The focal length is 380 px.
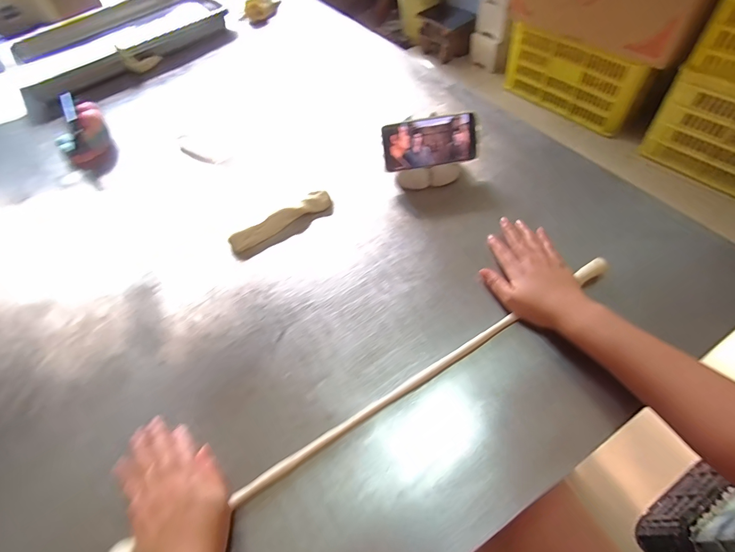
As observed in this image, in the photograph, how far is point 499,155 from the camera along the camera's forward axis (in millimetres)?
659

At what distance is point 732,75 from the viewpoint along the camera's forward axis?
4.324 feet

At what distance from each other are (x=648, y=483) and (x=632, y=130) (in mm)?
1401

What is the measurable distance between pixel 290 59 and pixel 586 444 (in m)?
1.078

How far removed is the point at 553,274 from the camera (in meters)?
0.457

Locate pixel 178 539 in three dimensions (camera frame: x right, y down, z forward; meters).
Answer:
(-0.161, 0.224, 0.320)

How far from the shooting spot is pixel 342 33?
103.3 centimetres

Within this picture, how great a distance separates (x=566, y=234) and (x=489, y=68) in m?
1.826

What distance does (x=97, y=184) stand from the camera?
0.709 meters

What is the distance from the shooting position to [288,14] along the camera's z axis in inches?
44.31

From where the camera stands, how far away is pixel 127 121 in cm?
87.9

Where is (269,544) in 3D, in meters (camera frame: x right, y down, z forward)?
(-0.091, 0.251, 0.351)

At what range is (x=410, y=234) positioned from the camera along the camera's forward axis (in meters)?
0.569

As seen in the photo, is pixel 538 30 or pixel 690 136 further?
pixel 538 30

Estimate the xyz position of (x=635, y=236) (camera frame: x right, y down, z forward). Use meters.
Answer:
(0.423, -0.063, 0.595)

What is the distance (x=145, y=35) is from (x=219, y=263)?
950 mm

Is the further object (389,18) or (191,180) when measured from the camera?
(389,18)

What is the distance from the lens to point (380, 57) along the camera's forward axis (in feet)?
3.070

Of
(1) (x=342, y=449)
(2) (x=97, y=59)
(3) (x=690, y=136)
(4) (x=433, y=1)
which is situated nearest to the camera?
(1) (x=342, y=449)

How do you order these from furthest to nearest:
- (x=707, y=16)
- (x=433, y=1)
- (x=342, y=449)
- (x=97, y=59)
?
1. (x=433, y=1)
2. (x=707, y=16)
3. (x=97, y=59)
4. (x=342, y=449)

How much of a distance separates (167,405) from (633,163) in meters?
1.976

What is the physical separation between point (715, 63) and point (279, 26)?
4.957ft

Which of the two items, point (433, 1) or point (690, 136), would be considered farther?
point (433, 1)
